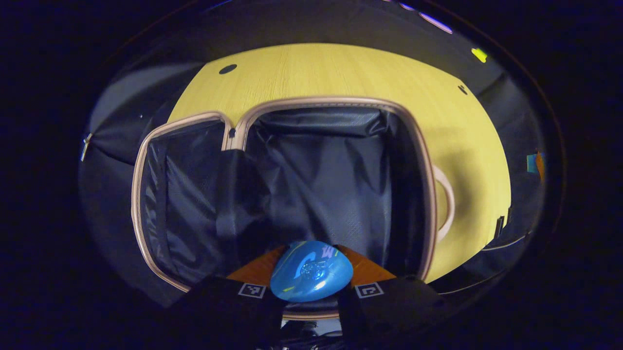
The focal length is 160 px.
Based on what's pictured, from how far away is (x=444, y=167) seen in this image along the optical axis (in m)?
0.22

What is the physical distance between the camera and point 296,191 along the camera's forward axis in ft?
0.69

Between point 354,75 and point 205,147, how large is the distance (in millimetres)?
338

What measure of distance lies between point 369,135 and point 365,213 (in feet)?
0.43

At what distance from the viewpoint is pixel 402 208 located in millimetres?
177

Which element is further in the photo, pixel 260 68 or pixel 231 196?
pixel 260 68

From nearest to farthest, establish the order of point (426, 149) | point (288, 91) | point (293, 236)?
point (426, 149) < point (293, 236) < point (288, 91)

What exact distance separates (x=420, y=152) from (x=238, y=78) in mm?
419

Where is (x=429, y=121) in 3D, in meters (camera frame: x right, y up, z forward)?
(0.253, 0.136, 0.239)

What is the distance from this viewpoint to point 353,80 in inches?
10.35

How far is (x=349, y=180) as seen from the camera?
21.3 cm

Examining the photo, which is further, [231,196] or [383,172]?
[383,172]

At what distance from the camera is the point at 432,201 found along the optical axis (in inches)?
4.90

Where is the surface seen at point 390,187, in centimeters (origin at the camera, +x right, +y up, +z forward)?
(11.6, -1.6, 20.7)

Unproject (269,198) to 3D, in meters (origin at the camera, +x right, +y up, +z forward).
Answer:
(-0.056, -0.032, 0.208)

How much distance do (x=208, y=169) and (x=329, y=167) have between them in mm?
176

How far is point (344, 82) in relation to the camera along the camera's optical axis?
262 millimetres

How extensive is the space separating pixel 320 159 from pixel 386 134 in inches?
4.42

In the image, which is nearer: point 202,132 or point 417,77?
point 202,132

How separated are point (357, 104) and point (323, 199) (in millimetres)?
154

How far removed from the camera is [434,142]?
23.1 centimetres

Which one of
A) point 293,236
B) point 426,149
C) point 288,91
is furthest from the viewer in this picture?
point 288,91

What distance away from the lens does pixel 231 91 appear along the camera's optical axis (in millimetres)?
274
